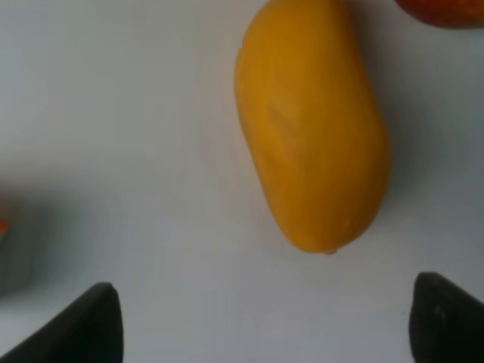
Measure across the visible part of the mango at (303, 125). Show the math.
Physical size ≈ 5.2 cm
Edges: (247, 144), (375, 102)
Size in pixels = sqrt((375 - 247)^2 + (144 - 102)^2) = 135 px
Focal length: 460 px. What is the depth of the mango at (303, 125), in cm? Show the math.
Depth = focal length * physical size / size in pixels = 460 * 5.2 / 135 = 17.7 cm
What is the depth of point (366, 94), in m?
0.176
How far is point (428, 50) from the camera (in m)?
0.220
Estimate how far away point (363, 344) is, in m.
0.252
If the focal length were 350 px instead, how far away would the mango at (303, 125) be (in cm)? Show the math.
Depth = focal length * physical size / size in pixels = 350 * 5.2 / 135 = 13.5 cm
